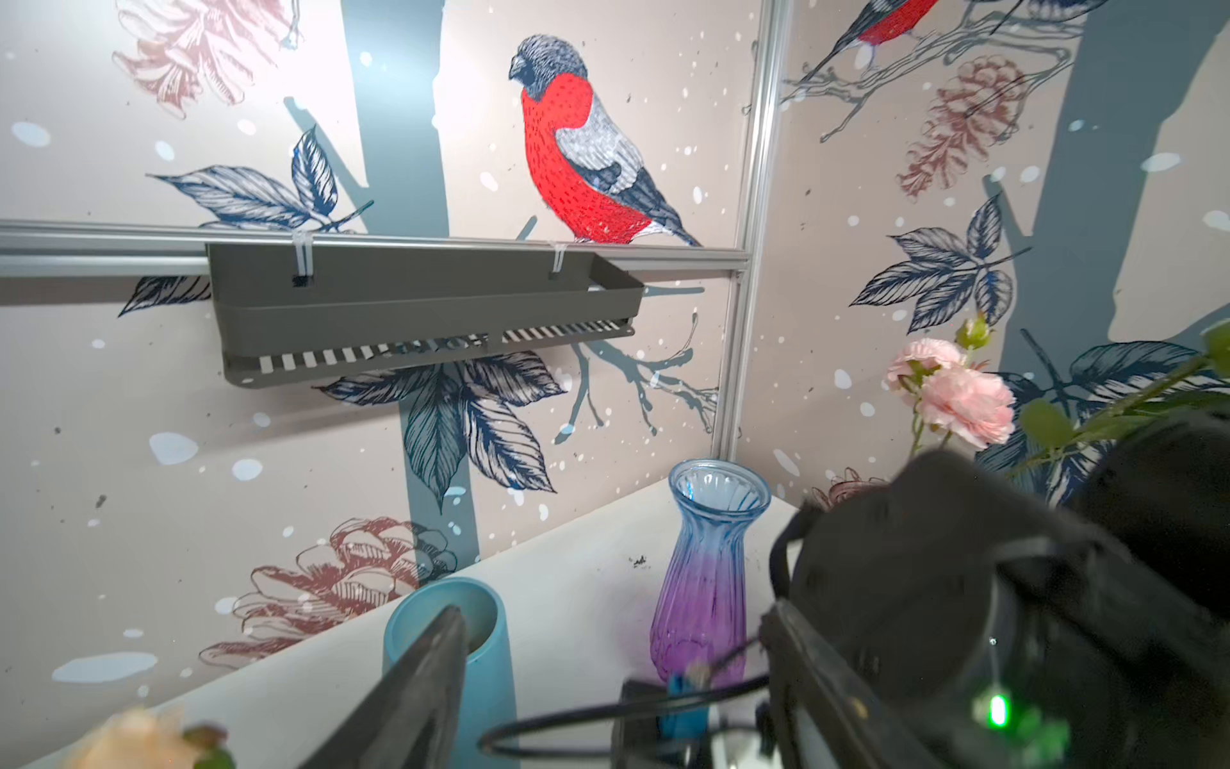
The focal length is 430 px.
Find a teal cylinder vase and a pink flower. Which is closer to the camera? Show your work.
Teal cylinder vase: at (489, 695), depth ≈ 26.5 cm
Pink flower: at (967, 398), depth ≈ 38.0 cm
Depths: 26.5 < 38.0
Answer: teal cylinder vase
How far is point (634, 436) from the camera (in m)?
0.827
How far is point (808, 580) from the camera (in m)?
0.139
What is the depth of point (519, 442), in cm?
66.6
